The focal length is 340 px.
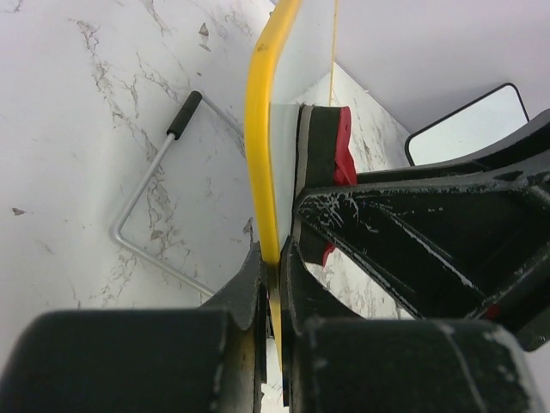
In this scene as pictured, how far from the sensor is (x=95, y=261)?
0.19 m

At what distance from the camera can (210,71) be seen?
1.034ft

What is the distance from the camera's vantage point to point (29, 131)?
18.4 centimetres

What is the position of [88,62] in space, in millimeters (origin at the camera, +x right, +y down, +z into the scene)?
(-129, -98, 224)

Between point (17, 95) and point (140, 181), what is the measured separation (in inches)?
3.13

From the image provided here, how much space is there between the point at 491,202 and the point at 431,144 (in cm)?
48.5

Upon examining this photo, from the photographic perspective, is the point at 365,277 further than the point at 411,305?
Yes

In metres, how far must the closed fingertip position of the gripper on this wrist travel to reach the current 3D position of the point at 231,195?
0.14

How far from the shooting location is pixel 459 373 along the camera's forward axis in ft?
0.10

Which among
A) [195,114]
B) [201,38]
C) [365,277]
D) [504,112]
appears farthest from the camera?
[504,112]

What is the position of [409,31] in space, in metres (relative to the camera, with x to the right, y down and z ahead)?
(0.200, -0.272, 0.514)

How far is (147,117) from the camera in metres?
0.24

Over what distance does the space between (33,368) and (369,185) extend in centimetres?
12.9

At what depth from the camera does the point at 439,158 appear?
1.863 feet

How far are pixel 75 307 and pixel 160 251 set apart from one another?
0.06m

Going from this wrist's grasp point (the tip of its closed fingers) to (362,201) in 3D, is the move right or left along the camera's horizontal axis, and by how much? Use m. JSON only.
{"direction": "right", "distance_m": 0.036}

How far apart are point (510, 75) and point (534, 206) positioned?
63.5 centimetres

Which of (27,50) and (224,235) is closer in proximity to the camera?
(27,50)

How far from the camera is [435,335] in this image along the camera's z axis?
0.03 meters

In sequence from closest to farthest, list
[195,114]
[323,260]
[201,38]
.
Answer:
1. [323,260]
2. [195,114]
3. [201,38]

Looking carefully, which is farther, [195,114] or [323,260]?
[195,114]

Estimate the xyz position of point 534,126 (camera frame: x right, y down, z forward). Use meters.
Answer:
(0.117, -0.038, 0.153)

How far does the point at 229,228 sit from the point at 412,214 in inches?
6.39

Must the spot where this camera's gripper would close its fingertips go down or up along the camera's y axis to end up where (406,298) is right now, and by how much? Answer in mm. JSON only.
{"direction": "down", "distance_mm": 19}

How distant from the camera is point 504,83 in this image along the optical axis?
622 mm

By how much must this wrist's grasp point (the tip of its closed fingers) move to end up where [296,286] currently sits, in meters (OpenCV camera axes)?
(0.006, 0.003, -0.056)

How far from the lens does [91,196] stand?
19.7cm
